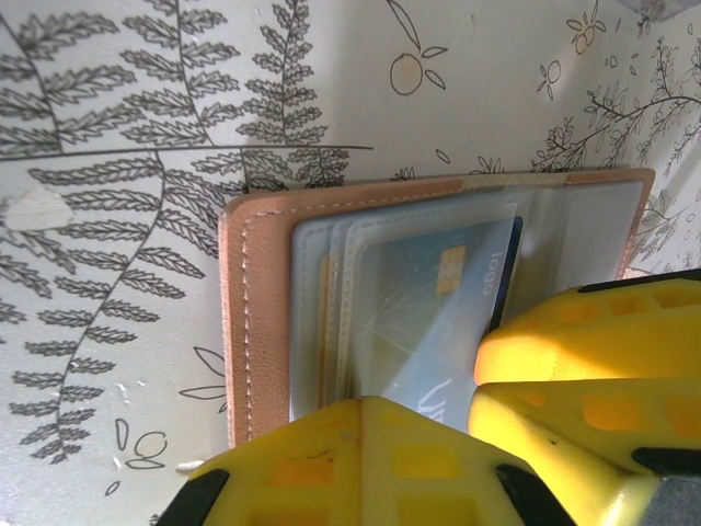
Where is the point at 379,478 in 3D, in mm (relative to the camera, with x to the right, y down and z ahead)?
(4, 31, 61)

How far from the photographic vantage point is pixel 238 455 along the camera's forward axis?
68 mm

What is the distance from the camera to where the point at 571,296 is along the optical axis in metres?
0.125

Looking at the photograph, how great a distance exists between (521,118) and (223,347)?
0.093 metres

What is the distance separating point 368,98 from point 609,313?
0.086 metres

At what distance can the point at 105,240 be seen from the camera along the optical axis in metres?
0.064

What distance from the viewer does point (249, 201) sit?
71 millimetres

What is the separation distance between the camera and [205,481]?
61 millimetres

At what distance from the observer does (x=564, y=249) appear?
134mm

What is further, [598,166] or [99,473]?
[598,166]

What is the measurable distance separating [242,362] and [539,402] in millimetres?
61

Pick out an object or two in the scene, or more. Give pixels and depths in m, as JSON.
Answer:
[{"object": "blue card", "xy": [438, 301], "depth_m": 0.104}, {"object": "table", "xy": [133, 99], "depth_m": 0.060}, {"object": "card holder", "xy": [261, 319], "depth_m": 0.078}]

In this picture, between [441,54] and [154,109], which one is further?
[441,54]

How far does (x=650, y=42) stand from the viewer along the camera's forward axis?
136 millimetres

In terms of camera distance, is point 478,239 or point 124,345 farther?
point 478,239

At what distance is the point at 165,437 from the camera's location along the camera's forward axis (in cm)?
8.2

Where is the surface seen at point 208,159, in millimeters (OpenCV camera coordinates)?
(-24, -17, 69)

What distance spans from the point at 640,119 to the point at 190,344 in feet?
0.539
